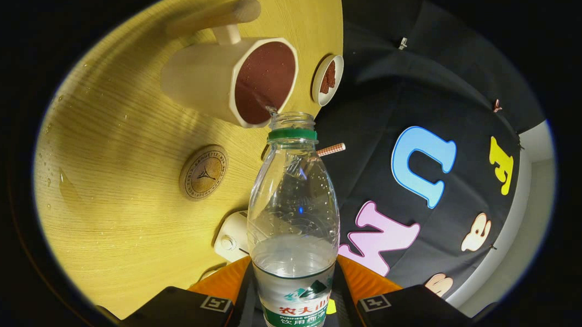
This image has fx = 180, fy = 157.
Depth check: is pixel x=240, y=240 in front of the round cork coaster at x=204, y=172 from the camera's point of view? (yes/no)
no
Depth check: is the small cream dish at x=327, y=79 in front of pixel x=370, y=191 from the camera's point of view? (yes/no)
yes
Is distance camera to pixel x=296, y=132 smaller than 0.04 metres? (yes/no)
no
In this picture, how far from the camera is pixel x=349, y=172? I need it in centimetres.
about 61.8 centimetres
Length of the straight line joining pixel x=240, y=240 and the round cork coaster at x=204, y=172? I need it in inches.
about 6.6 inches
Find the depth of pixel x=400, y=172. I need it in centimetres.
about 57.5 centimetres
